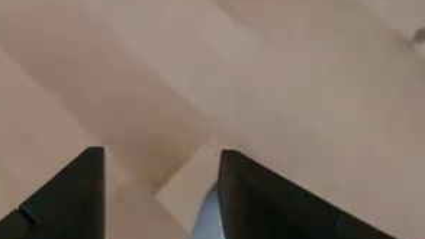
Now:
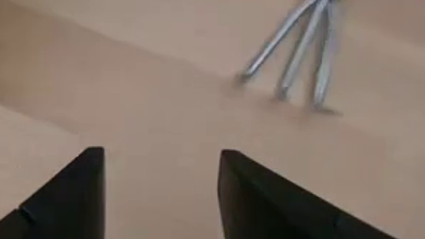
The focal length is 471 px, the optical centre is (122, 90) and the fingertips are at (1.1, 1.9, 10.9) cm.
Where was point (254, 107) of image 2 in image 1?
[416, 70]
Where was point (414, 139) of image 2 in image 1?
out of view
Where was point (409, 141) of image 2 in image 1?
out of view
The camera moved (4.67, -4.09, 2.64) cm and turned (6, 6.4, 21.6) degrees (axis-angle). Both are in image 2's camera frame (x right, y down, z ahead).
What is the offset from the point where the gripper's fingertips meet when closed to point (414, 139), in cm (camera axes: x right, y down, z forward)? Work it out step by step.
Same point in image 1: out of view, so can't triangulate
Estimated depth ≈ 20.6 cm
Right of the camera = (x − centre x) × depth / focal length = (414 − 122) × 20.6 / 471 = 12.8 cm
Down from the camera = (y − centre y) × depth / focal length = (139 − 90) × 20.6 / 471 = 2.1 cm
Offset = (right, down, depth) − fingertips = (12.8, 2.1, 20.6) − (1.1, 1.9, 10.9) = (11.7, 0.2, 9.7) cm
Between the fingers? no
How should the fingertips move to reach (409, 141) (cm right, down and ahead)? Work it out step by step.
Same point in image 1: out of view, so can't triangulate
Estimated depth ≈ 20.6 cm
Right of the camera ≈ 12.7 cm
Down from the camera ≈ 2.3 cm
Offset = (right, down, depth) − fingertips = (12.7, 2.3, 20.6) − (1.1, 1.9, 10.9) = (11.6, 0.4, 9.7) cm
Between the fingers? no
